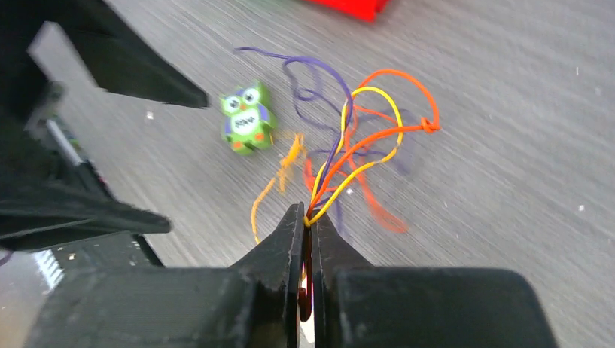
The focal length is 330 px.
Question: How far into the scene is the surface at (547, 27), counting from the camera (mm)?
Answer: Roughly 264 mm.

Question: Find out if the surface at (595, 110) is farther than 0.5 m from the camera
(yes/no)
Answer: No.

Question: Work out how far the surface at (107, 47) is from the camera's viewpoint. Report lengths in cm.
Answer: Roughly 18.9 cm.

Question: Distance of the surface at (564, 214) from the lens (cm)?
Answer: Roughly 23.2 cm.

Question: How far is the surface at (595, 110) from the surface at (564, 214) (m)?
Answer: Roughly 0.083 m.

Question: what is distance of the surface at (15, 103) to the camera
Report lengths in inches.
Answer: Roughly 7.0 in.

